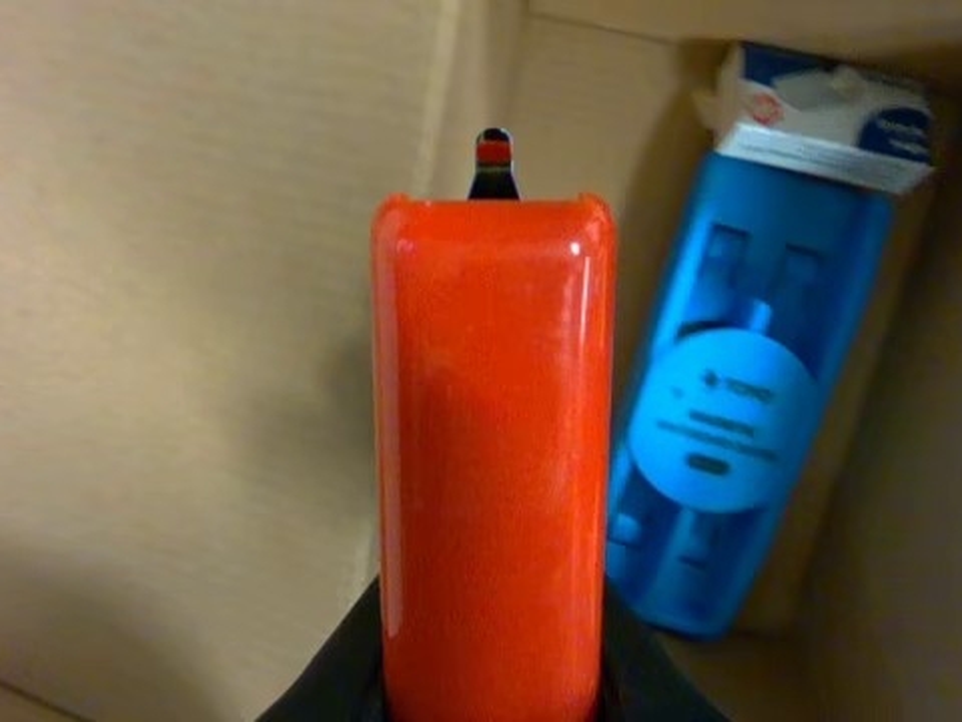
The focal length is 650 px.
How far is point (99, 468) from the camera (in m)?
0.130
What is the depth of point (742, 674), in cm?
20.4
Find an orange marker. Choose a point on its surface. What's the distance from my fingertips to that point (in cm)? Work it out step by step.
Where the fingertips would meet: pixel (491, 593), depth: about 9.5 cm
Orange marker: pixel (490, 267), depth: about 5.5 cm
Ahead = object depth - fingertip depth = 5.5 - 9.5 = -4.0 cm
Right of the fingertips: about 0.0 cm
Down from the fingertips: about -4.2 cm
Total distance = sqrt(ahead^2 + right^2 + down^2) = sqrt((-4.0)^2 + 0.0^2 + (-4.2)^2) = 5.8 cm
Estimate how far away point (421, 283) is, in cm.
5.5
